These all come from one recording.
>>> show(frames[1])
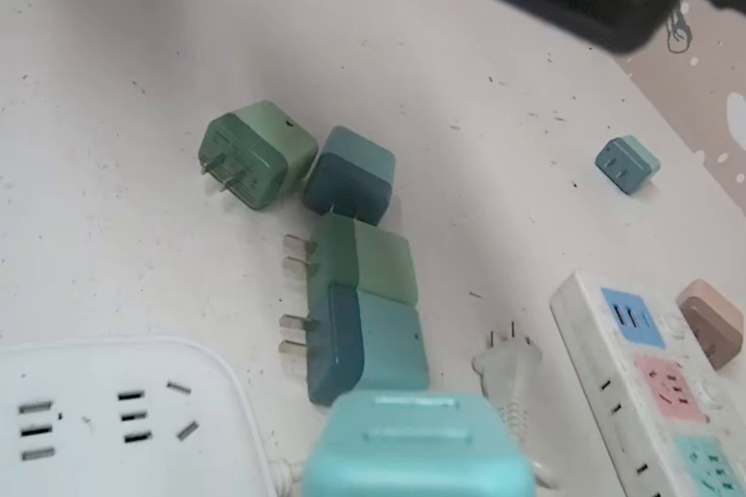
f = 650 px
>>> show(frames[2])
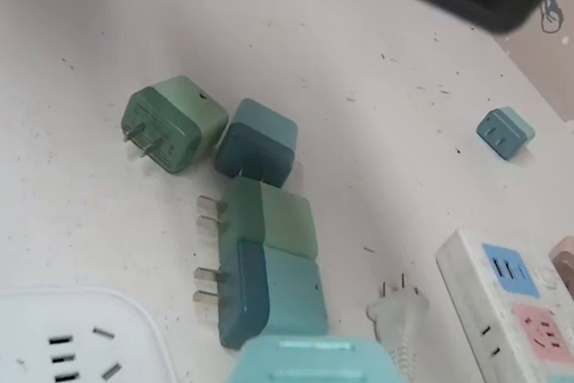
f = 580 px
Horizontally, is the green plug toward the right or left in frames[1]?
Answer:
Left.
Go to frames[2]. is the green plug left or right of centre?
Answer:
Left.
